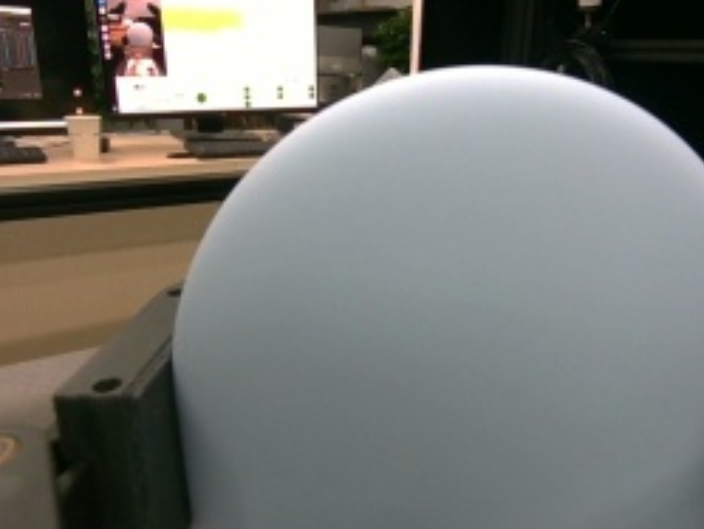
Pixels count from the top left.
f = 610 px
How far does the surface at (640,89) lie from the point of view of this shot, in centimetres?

Approximately 111.5 centimetres

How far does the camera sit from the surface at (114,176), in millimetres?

Approximately 951 millimetres

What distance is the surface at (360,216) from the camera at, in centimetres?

Approximately 7.1 centimetres

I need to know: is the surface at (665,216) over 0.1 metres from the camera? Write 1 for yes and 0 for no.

0

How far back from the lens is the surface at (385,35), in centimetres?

Approximately 497.2 centimetres

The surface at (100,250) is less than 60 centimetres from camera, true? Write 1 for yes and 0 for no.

0

